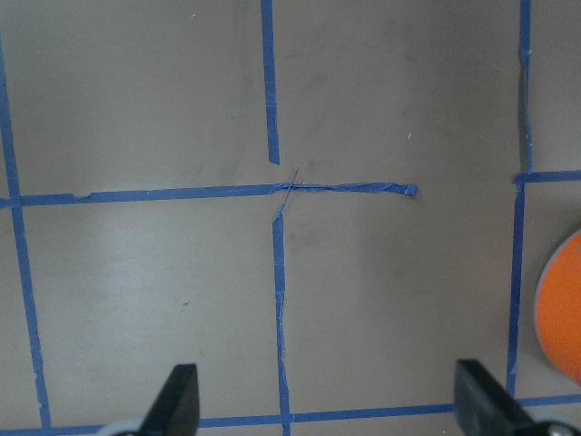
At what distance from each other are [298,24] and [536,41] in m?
0.22

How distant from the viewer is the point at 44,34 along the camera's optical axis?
37.0 centimetres

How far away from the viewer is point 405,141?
15.56 inches

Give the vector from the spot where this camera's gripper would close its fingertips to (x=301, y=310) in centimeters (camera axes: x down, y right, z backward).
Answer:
(3.2, -0.2, -25.6)

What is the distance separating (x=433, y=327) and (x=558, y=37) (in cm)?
29.7

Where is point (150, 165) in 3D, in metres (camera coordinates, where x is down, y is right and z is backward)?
(-0.050, -0.131, -0.390)

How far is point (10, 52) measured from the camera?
0.37 m

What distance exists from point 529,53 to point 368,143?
17.0 cm

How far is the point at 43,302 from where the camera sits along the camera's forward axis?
15.97 inches

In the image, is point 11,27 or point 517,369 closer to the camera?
point 11,27

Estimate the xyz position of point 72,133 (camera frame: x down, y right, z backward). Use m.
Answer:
(-0.078, -0.200, -0.384)

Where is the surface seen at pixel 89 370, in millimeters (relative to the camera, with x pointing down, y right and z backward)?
(149, -201, -417)

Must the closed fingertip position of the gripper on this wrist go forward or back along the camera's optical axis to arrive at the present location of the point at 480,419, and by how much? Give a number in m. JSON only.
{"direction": "back", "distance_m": 0.035}

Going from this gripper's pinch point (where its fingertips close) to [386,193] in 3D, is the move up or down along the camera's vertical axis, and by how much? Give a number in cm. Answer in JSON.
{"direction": "up", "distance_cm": 8.3}

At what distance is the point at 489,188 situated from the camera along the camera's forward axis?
0.41 metres

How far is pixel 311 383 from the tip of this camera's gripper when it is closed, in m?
0.29

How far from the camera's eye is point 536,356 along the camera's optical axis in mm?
432

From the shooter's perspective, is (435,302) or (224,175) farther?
(435,302)

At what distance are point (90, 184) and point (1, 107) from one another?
0.10 metres

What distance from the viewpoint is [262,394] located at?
42.8 centimetres

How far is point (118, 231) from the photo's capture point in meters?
0.40

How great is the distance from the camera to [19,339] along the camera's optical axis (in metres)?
0.41

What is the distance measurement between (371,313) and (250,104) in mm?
234

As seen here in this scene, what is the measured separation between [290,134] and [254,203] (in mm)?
72

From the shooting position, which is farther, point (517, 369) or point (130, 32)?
point (517, 369)
